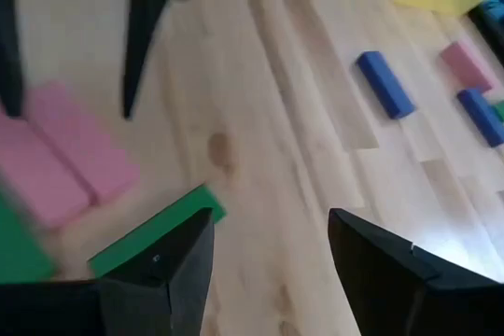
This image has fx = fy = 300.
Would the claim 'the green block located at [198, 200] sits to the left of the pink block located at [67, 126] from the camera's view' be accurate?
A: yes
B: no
B: no
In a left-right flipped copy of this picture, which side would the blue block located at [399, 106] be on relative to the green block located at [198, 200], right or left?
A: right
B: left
B: left
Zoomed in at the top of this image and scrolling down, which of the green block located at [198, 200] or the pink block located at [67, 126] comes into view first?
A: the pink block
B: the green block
A: the pink block
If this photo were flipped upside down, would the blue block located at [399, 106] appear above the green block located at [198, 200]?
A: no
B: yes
A: no
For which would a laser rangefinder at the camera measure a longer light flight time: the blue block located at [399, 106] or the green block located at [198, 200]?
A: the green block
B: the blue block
B: the blue block
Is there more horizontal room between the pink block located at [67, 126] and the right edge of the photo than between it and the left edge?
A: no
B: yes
B: yes
